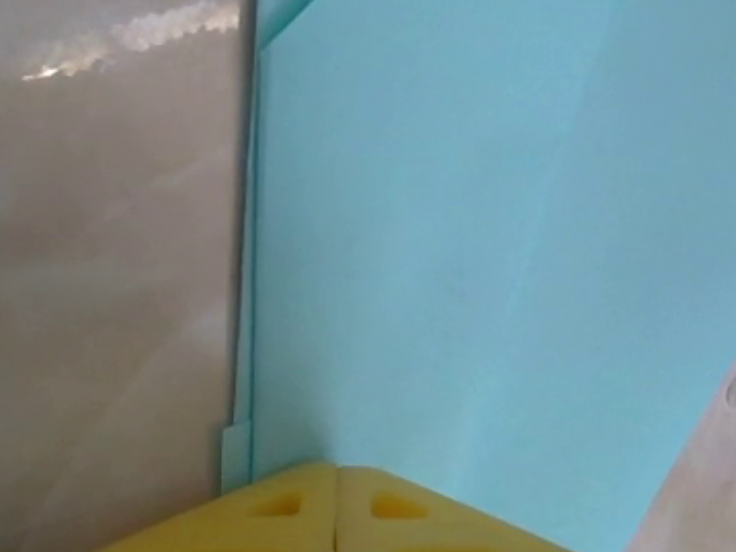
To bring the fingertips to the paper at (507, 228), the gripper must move 0.022 metres right, 0.023 metres up and 0.026 metres forward.
